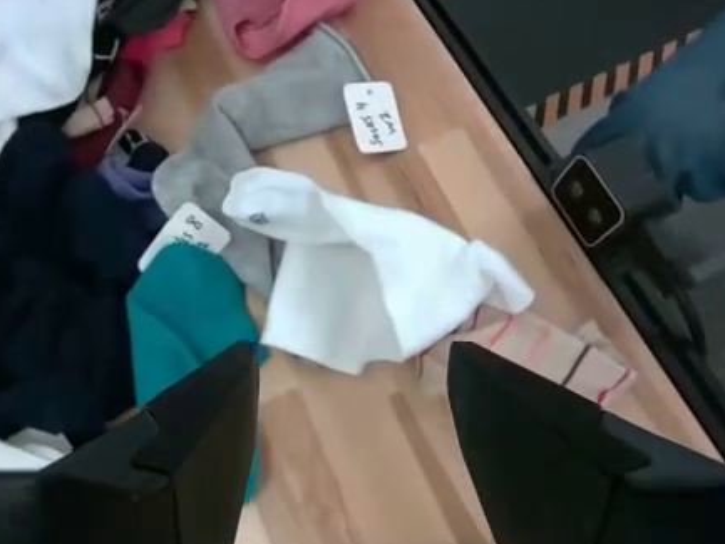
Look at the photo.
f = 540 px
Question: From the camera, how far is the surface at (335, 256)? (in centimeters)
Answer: Approx. 31.4 centimetres

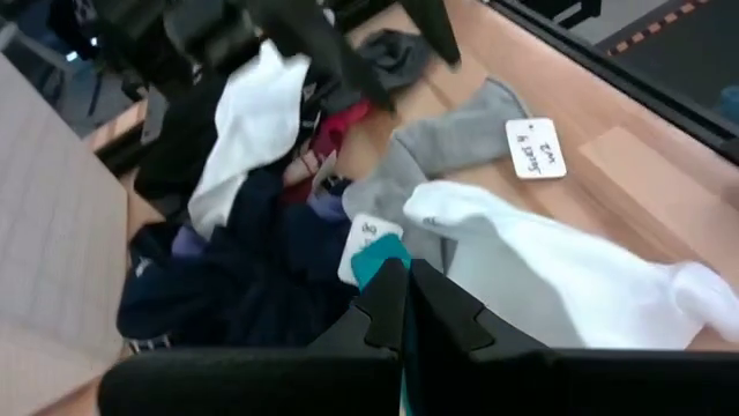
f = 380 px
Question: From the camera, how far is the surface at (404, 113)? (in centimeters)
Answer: Approx. 35.5 centimetres

